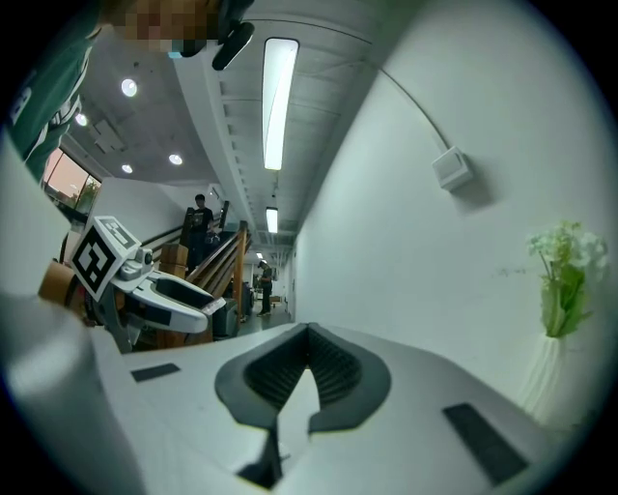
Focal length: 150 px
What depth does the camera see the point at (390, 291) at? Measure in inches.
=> I'd estimate 20.1 in.
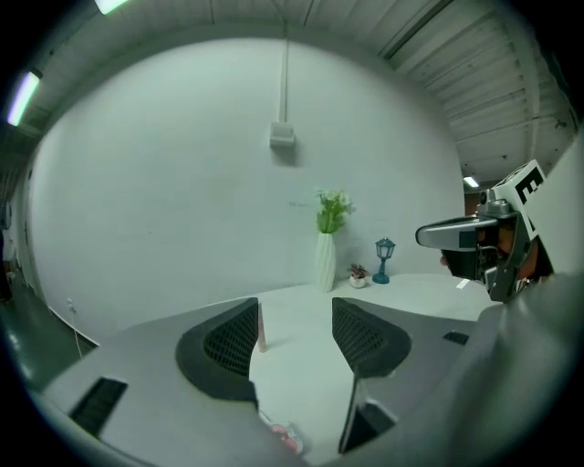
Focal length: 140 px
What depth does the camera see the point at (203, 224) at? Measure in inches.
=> I'd estimate 17.3 in.
